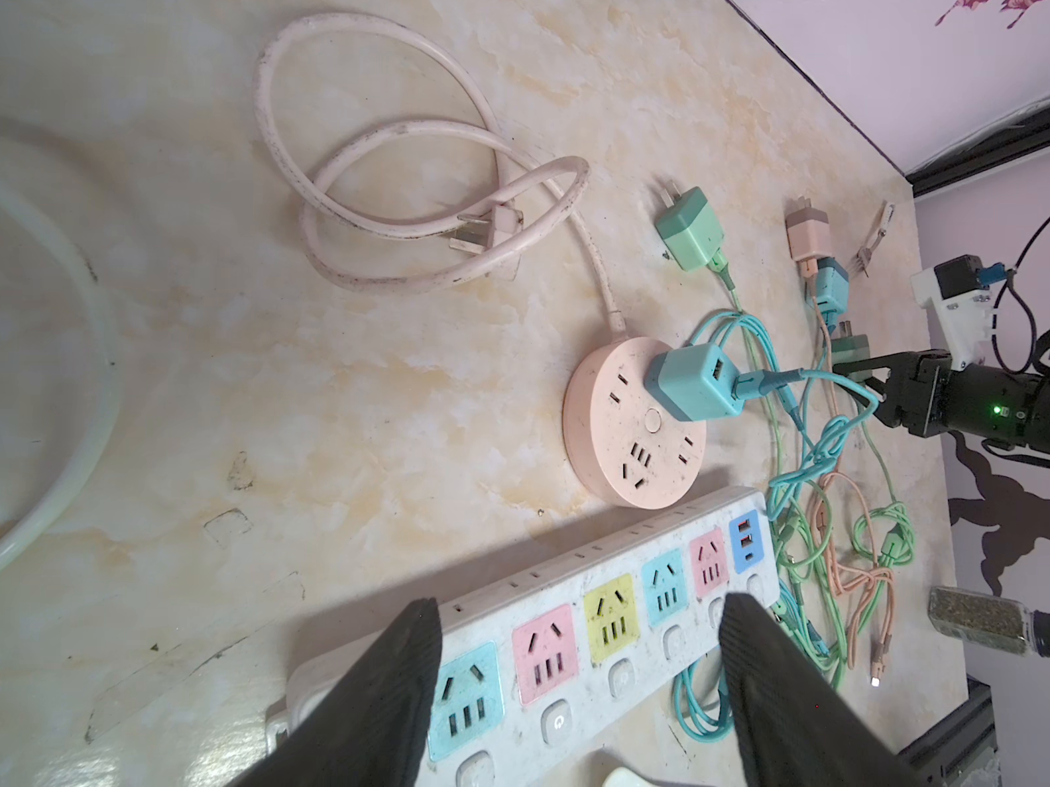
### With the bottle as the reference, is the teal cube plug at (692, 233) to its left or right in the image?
Left.

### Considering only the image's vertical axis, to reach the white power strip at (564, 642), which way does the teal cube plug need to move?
Down.

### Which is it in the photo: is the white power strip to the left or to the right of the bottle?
Left.

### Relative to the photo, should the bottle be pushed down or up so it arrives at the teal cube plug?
Up.

